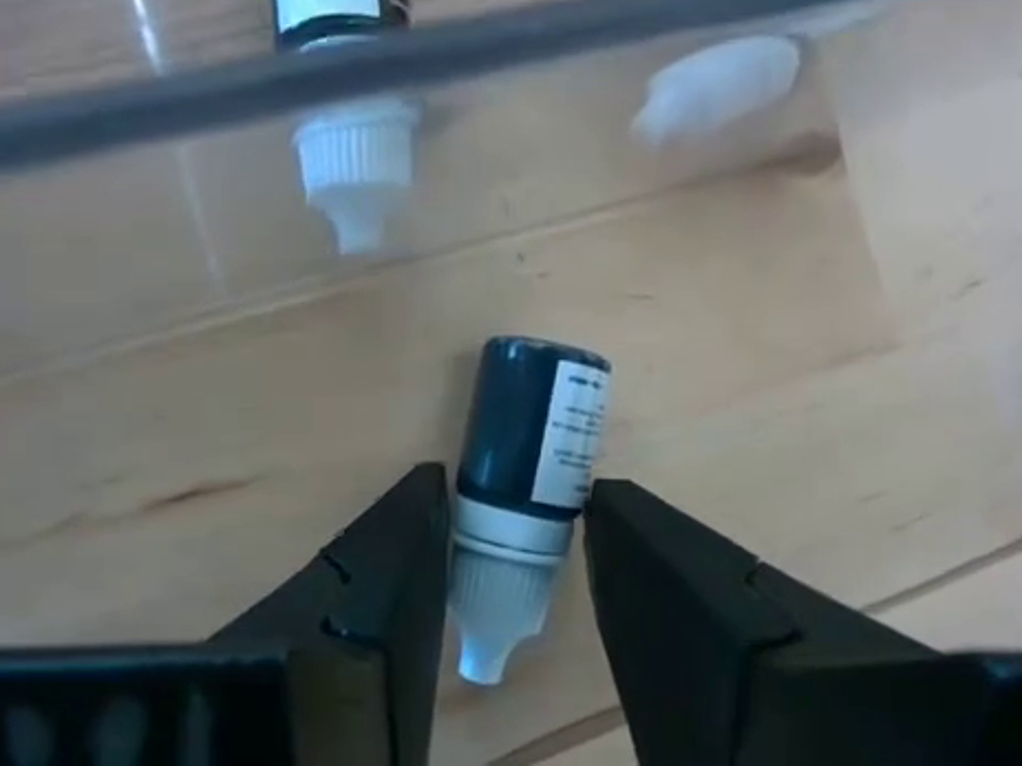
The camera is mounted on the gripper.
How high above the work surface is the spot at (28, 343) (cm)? 0.0cm
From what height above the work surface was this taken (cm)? 10.7cm
